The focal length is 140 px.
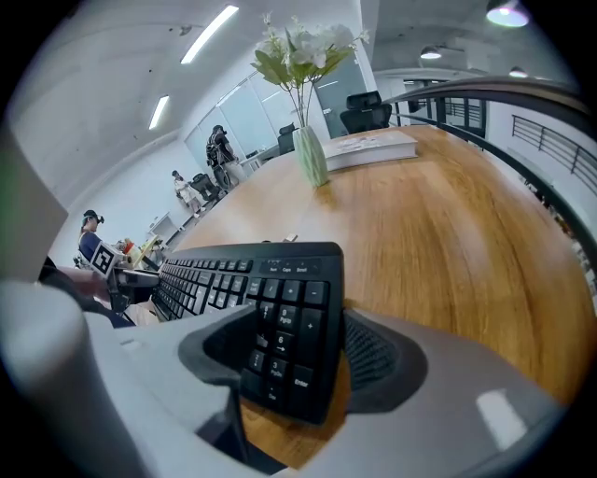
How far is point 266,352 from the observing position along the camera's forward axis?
0.09m

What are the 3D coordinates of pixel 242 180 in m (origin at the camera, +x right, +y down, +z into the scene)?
(-1.101, -1.067, 2.429)

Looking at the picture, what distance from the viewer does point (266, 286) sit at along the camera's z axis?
11.4 cm

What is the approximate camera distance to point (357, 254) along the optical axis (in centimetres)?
15.1

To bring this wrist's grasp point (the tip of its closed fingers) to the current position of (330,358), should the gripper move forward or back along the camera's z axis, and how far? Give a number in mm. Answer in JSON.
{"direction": "back", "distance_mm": 29}

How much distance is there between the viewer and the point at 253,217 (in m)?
0.32

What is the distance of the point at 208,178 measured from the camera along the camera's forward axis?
3.00 meters

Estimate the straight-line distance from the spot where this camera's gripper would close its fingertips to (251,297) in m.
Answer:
0.04

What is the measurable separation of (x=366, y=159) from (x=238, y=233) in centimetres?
34.8

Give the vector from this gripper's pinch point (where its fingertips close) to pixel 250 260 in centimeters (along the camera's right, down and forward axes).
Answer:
(-4.2, -3.0, 2.5)

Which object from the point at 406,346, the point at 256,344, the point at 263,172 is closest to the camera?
the point at 406,346

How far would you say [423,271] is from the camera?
0.11m

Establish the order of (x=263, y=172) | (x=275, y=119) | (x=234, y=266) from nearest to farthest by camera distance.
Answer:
(x=234, y=266) → (x=263, y=172) → (x=275, y=119)

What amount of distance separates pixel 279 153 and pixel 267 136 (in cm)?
70.8

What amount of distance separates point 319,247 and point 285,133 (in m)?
2.86

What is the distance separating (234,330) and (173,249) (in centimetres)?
415.6

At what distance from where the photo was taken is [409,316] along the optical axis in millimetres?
89

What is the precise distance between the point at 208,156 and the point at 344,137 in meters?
2.37

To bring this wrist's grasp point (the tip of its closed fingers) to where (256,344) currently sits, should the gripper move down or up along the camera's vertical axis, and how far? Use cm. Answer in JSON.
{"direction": "down", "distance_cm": 3.2}

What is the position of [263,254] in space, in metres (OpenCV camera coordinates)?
(-0.035, 0.016, 0.131)

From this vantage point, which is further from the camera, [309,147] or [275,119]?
[275,119]

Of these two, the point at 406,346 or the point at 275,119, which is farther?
the point at 275,119

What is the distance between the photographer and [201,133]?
303.2 centimetres

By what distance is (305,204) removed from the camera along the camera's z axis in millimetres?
268

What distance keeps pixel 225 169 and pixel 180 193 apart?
2.43 m

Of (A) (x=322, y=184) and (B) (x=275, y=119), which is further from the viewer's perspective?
(B) (x=275, y=119)

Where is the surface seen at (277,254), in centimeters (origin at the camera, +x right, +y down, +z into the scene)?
(-2.1, 1.5, 12.6)
